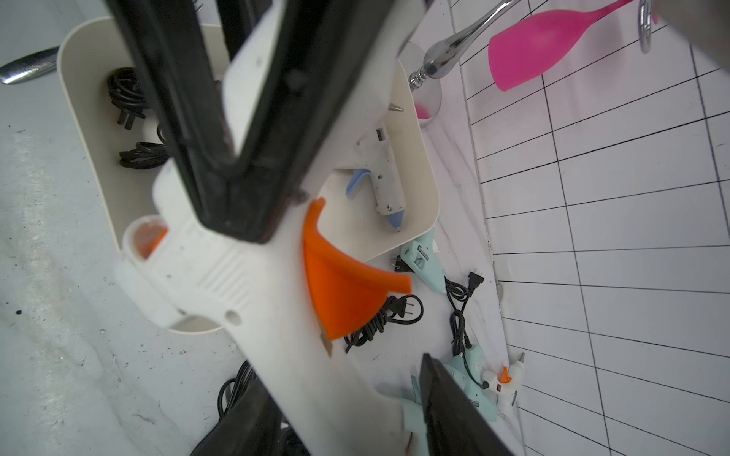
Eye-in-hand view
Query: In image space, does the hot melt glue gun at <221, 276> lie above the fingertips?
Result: yes
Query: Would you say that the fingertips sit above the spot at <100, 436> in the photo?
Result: yes
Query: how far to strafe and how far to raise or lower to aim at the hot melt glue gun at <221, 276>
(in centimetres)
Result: left 4.0 / up 4.2
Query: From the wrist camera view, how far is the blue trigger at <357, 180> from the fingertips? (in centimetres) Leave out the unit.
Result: 30.6
